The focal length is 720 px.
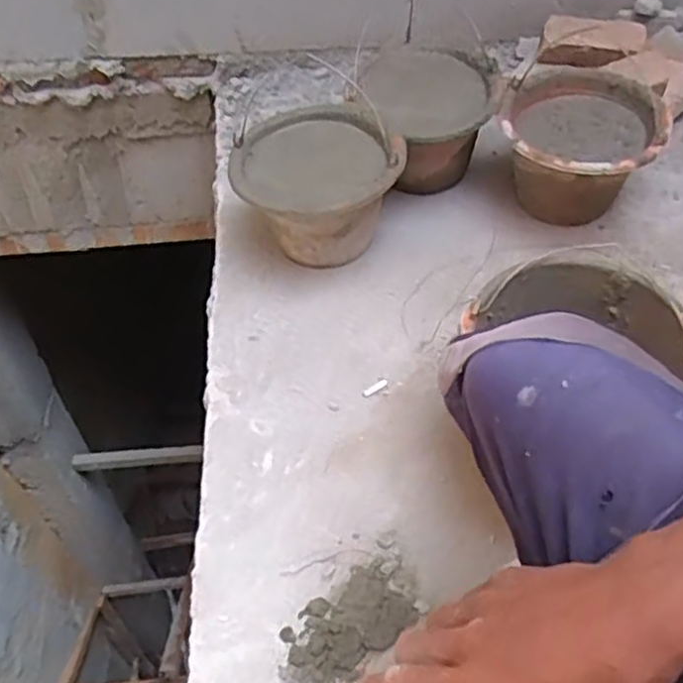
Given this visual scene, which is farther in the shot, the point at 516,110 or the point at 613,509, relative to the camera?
the point at 516,110

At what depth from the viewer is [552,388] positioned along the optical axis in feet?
1.459

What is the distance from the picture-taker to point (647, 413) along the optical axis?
16.93 inches

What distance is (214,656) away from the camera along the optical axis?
0.773 metres

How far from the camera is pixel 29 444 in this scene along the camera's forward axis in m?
2.491

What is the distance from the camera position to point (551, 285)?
32.06 inches

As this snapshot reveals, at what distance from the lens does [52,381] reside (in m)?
2.730

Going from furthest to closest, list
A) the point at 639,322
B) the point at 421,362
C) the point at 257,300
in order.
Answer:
the point at 257,300 > the point at 421,362 > the point at 639,322

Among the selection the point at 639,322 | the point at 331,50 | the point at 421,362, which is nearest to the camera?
the point at 639,322

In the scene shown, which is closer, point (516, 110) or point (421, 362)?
point (421, 362)

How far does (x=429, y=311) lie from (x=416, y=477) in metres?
0.274

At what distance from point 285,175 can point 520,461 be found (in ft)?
2.353

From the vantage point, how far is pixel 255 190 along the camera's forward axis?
1034mm

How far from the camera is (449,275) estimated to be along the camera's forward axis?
3.616ft

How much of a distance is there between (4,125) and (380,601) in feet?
4.217

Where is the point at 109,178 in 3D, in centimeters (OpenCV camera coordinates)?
(-53.6, -37.6, 167.2)

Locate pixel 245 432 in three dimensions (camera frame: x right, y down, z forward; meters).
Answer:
(-0.127, 0.121, 0.952)

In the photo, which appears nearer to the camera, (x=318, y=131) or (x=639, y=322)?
(x=639, y=322)

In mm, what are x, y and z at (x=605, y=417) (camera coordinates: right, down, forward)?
(159, 46, 433)

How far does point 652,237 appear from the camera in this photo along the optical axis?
1.134 metres

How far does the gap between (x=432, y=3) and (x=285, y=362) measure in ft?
2.883

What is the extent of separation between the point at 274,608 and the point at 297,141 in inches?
26.74

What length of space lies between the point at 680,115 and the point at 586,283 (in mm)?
710
